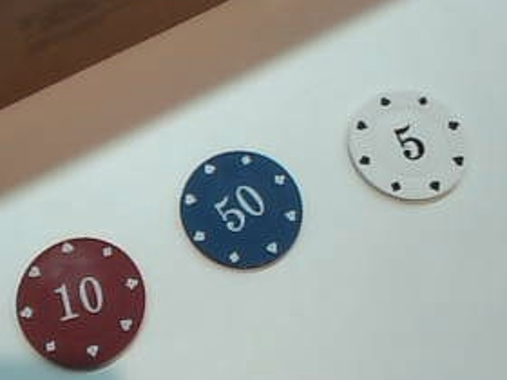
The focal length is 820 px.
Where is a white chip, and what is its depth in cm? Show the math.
Location: (406, 138)
Edge pixels: (348, 145), (464, 145)
Size in the image = 464 − 348 = 116 px
True size ≈ 3.8 cm
Depth = focal length × true size ÷ size in the image = 820 × 3.8 ÷ 116 = 26.9 cm
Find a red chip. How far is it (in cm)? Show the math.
Location: (80, 292)
Edge pixels: (80, 237), (80, 368)
Size in the image = 368 − 237 = 131 px
True size ≈ 3.9 cm
Depth = focal length × true size ÷ size in the image = 820 × 3.9 ÷ 131 = 24.4 cm
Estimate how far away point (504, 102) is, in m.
0.276
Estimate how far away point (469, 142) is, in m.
0.270
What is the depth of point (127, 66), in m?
0.281
